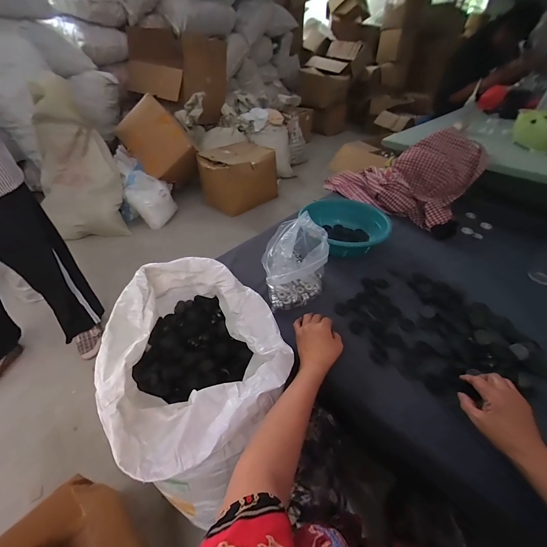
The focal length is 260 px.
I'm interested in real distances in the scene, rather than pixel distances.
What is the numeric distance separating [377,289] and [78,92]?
243.3 cm

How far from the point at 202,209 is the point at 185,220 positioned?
0.189 m

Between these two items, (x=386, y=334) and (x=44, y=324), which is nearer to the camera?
(x=386, y=334)

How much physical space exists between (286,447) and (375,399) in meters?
0.228

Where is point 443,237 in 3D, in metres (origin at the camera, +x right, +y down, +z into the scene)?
(0.560, -0.117, 0.857)

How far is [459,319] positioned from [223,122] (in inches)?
96.04

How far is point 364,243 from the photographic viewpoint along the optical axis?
70.3cm

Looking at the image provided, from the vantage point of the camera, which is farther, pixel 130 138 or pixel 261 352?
pixel 130 138

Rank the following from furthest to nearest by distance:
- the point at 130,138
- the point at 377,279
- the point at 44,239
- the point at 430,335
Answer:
the point at 130,138
the point at 44,239
the point at 377,279
the point at 430,335

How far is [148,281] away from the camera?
50.1 centimetres

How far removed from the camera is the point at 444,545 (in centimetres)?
39.3

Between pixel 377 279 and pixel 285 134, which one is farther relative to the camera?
pixel 285 134

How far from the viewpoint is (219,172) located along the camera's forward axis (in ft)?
5.738

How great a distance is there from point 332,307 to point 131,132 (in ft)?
6.202

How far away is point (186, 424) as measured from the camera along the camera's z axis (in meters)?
0.390

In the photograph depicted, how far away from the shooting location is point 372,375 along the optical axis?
50.3 centimetres

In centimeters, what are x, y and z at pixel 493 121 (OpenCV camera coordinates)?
(110.0, -76.3, 130.3)

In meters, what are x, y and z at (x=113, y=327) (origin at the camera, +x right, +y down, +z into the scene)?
(-0.263, 0.089, 0.427)

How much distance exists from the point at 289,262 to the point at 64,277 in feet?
2.854

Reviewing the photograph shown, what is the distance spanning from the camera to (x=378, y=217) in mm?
781

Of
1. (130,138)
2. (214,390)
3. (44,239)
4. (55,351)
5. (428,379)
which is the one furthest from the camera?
(130,138)

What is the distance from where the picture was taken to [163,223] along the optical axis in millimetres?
1777

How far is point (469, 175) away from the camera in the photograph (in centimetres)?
86.9
